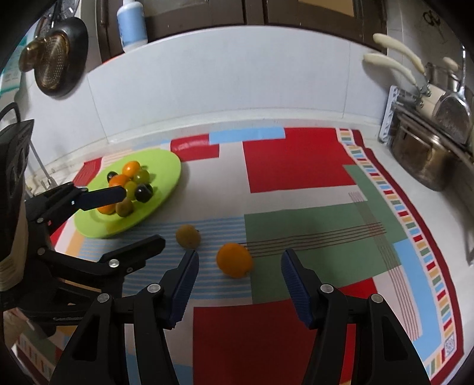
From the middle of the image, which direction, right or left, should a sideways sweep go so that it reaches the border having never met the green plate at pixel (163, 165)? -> right
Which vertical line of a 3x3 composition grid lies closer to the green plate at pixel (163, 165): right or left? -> left
